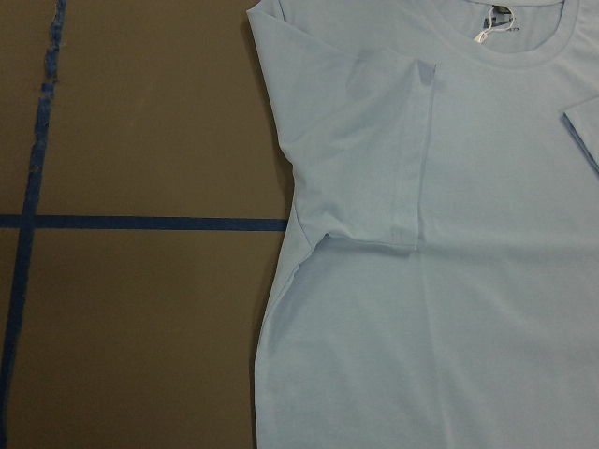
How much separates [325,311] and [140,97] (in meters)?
0.227

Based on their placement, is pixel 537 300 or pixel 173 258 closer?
pixel 173 258

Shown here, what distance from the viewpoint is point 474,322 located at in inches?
13.69

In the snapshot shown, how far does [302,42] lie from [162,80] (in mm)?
129

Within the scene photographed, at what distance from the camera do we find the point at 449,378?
0.333 meters

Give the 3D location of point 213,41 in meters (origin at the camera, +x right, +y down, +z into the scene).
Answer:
(-0.075, -0.162, 0.380)

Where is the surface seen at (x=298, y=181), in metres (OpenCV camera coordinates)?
(-0.002, -0.037, 0.352)

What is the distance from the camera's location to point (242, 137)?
361mm

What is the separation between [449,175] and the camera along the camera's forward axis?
1.251ft

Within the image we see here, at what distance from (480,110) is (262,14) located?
219 millimetres

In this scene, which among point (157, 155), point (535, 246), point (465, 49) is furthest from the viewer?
point (465, 49)

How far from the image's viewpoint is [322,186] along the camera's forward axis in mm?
354

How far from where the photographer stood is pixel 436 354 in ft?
1.105

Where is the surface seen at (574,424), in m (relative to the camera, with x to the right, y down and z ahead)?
(0.215, 0.155, 0.339)

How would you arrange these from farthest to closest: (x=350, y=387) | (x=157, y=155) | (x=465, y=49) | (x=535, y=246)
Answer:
(x=465, y=49) → (x=535, y=246) → (x=157, y=155) → (x=350, y=387)

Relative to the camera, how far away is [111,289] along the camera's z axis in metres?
0.312

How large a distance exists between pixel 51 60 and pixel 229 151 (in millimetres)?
161

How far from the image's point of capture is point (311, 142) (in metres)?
0.366

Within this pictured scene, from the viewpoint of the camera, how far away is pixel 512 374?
13.44 inches

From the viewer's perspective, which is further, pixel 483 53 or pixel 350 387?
pixel 483 53

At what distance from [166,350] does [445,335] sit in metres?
0.211

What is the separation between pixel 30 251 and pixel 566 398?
42.3 cm

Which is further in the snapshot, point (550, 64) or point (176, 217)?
point (550, 64)
